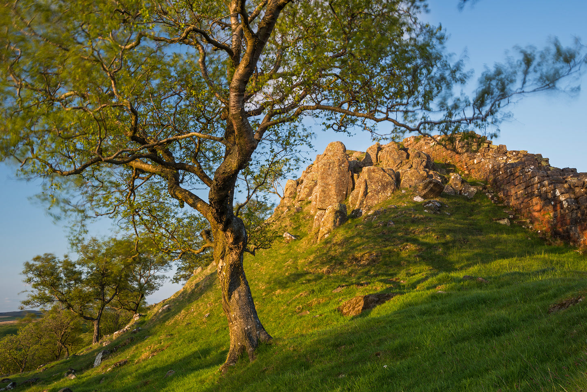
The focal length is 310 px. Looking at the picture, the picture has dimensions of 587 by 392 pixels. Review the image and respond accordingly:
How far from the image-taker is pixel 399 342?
8.15 meters

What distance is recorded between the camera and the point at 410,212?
93.1 feet

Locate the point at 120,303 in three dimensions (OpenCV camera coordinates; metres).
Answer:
(-27.08, 16.89, 48.03)

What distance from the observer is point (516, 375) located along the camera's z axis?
4980 millimetres

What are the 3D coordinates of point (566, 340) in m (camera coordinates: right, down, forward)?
(5.09, 2.69, 5.71)

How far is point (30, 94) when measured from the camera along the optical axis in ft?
32.8

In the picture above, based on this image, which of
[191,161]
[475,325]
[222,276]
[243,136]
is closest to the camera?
[475,325]

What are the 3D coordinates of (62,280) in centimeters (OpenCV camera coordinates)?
(-3155, 1150, 4188)

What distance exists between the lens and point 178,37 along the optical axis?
39.5 ft

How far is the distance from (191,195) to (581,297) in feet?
43.9

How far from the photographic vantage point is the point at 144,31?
1130 centimetres

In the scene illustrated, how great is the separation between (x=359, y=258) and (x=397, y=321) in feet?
45.7

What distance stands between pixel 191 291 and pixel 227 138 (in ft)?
81.3

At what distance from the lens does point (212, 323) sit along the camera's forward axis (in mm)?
23516

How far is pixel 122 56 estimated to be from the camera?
9852 millimetres

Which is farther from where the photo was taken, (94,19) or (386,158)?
(386,158)

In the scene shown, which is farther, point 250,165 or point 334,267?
point 334,267

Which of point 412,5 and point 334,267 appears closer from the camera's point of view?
point 412,5

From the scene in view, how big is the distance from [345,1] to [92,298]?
1871 inches

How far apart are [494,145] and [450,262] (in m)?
24.1

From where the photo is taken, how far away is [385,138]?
1216 cm

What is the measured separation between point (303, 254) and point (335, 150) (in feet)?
52.2

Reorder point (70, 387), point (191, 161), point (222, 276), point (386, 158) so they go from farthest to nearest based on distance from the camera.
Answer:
point (386, 158), point (70, 387), point (191, 161), point (222, 276)
